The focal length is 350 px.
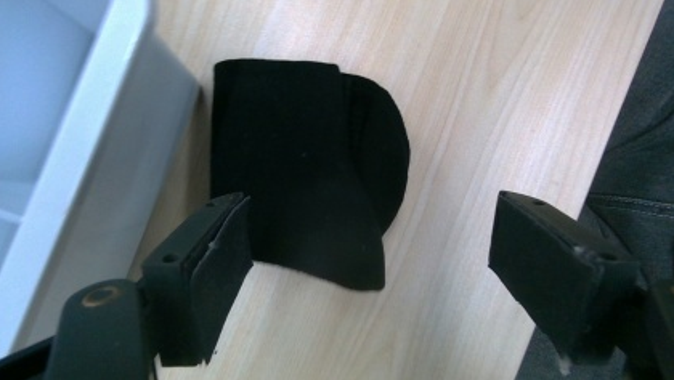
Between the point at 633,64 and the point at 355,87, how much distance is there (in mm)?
153

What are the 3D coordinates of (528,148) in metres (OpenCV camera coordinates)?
(0.101, -0.022, 0.183)

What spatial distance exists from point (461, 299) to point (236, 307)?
0.377 ft

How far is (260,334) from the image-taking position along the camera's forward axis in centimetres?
17.3

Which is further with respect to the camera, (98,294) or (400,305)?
(400,305)

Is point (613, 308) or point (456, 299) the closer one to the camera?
point (613, 308)

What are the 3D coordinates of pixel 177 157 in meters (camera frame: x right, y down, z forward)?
(-0.077, -0.016, 0.168)

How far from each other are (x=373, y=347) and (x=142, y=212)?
5.09 inches

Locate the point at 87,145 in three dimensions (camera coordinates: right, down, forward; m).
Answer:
(-0.063, -0.011, 0.088)

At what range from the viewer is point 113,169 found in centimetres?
11.9

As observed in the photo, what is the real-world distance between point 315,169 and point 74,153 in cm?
10.1

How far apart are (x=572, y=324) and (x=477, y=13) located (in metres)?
0.164

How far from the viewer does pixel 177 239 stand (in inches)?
2.87

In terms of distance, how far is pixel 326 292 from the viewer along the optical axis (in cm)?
17.5

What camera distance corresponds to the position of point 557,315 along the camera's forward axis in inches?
2.93

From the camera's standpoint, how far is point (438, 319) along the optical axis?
0.180 m

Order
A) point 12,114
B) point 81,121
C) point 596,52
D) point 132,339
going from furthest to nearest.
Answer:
1. point 596,52
2. point 12,114
3. point 81,121
4. point 132,339

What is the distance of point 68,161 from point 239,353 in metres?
0.124

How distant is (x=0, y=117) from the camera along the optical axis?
0.160m

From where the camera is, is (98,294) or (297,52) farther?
(297,52)

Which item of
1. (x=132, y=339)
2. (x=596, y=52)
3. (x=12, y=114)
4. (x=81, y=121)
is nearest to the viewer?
(x=132, y=339)

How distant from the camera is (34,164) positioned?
0.159 m

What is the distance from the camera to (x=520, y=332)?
0.604 ft
